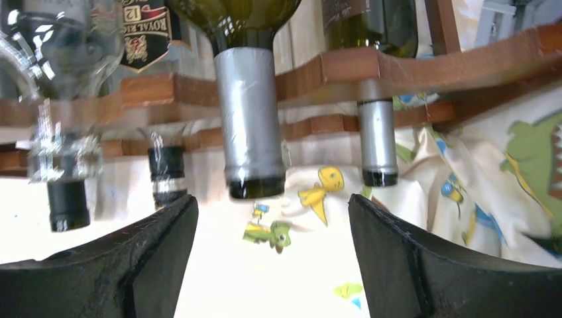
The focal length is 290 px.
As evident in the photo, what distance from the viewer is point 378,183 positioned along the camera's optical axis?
0.231 meters

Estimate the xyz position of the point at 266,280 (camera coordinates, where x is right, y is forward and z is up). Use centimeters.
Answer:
(-1.4, 27.0, -11.3)

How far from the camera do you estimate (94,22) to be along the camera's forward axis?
0.487 ft

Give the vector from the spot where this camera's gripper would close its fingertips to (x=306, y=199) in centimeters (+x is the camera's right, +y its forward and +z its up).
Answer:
(2.6, 9.7, -1.3)

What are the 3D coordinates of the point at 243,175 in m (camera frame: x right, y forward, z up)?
(-0.017, 0.131, -0.007)

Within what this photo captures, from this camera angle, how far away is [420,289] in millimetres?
76

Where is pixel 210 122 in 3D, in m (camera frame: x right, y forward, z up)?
(-0.061, 0.248, 0.033)

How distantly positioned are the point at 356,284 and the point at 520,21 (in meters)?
0.335

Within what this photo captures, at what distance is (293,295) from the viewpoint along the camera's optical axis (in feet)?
0.878

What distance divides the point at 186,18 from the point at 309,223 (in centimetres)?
17.4

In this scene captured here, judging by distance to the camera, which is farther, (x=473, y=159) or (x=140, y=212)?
(x=140, y=212)

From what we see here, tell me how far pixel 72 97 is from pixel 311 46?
218 millimetres

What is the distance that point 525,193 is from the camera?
0.192m

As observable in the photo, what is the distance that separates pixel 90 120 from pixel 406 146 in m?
0.249

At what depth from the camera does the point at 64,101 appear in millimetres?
144

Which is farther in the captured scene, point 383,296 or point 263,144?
point 263,144

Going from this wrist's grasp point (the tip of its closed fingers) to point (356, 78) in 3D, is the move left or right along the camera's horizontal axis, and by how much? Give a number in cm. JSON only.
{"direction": "right", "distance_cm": 3.8}

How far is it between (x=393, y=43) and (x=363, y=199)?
0.497 feet

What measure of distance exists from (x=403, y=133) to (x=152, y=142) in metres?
0.226

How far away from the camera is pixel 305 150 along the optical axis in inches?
10.78

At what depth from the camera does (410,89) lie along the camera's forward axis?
0.501ft

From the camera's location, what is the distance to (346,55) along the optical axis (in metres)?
0.131

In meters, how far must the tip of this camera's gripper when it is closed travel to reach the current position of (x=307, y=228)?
0.103

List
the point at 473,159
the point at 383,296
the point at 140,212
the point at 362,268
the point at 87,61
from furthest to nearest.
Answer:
the point at 140,212 > the point at 473,159 > the point at 87,61 > the point at 362,268 > the point at 383,296

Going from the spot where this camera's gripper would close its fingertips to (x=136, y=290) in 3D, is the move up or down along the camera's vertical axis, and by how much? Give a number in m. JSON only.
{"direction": "down", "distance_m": 0.018}

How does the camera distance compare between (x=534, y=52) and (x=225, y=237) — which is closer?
(x=534, y=52)

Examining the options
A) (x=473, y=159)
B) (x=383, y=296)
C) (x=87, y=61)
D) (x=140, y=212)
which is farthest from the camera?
(x=140, y=212)
